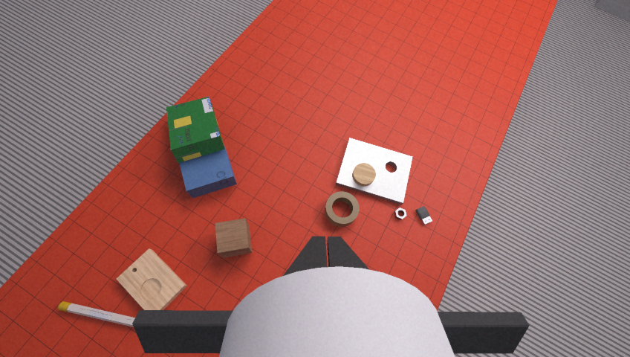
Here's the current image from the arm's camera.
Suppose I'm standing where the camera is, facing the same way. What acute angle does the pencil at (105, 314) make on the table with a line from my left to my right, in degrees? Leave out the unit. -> 12
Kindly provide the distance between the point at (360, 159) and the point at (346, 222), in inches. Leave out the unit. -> 4
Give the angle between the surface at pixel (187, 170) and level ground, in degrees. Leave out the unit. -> 0
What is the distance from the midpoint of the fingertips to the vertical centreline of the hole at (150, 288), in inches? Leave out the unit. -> 8
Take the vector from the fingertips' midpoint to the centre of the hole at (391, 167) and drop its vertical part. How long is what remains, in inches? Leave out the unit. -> 9
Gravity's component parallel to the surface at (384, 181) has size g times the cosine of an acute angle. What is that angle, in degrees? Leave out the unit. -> 90
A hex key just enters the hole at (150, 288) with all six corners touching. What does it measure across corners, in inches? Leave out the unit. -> 1
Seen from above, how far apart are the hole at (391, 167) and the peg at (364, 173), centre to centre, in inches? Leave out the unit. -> 2
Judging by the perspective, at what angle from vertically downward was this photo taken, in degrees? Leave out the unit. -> 23
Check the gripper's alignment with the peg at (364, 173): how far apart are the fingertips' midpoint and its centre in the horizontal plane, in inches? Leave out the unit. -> 8
